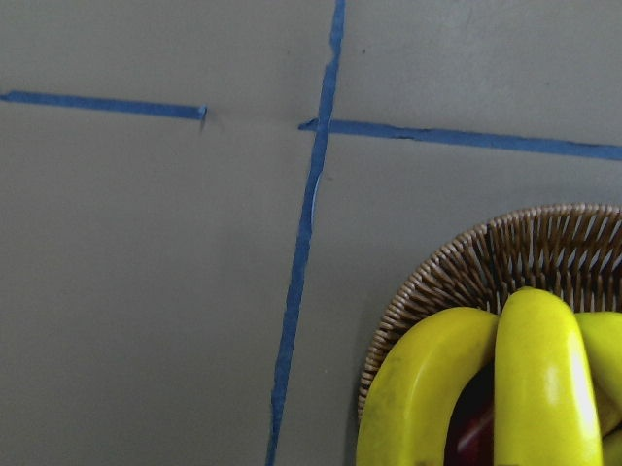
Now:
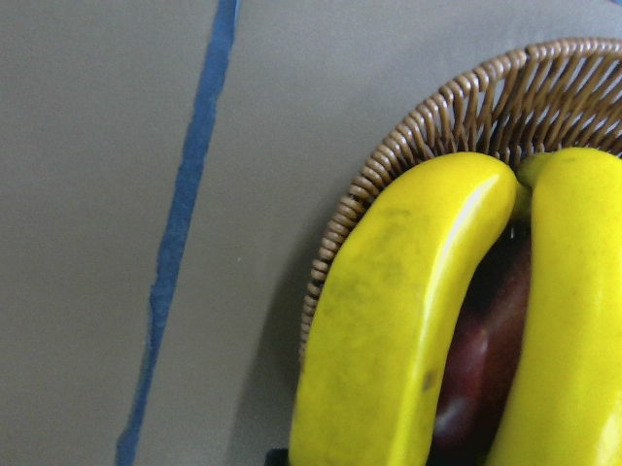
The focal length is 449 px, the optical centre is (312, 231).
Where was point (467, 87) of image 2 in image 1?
[448, 252]
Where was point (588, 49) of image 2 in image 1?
[534, 214]
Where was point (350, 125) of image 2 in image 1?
[392, 274]
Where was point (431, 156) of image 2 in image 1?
[440, 295]
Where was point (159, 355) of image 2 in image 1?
[279, 439]
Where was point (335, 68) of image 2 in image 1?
[378, 238]
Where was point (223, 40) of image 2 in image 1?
[305, 232]
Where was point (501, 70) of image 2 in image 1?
[470, 238]
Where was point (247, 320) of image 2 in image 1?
[334, 415]
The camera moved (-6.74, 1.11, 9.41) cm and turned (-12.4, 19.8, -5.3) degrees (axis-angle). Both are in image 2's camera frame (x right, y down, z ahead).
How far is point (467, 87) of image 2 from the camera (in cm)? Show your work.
Match in image 1: (448, 252)
Lens distortion: small
With the camera's turn undone = (448, 252) rotated by (12.4, -19.8, 5.3) degrees = (291, 159)
Parallax in x = 291 - 467 = -176 px
Pixels from centre = 291 - 312 = -21 px
Depth = (focal length * move right - pixels from centre * move ahead) / parallax = (449 * (-6.74) - (-21) * 9.41) / (-176) = (-3026.26 - (-197.61)) / (-176) = -2828.65 / (-176) = 16.1 cm
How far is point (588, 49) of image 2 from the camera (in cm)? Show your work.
Match in image 1: (534, 214)
Lens distortion: small
With the camera's turn undone = (534, 214) rotated by (12.4, -19.8, 5.3) degrees = (371, 133)
Parallax in x = 371 - 588 = -217 px
Pixels from centre = 371 - 312 = 59 px
Depth = (focal length * move right - pixels from centre * move ahead) / parallax = (449 * (-6.74) - 59 * 9.41) / (-217) = (-3026.26 - 555.19) / (-217) = -3581.45 / (-217) = 16.5 cm
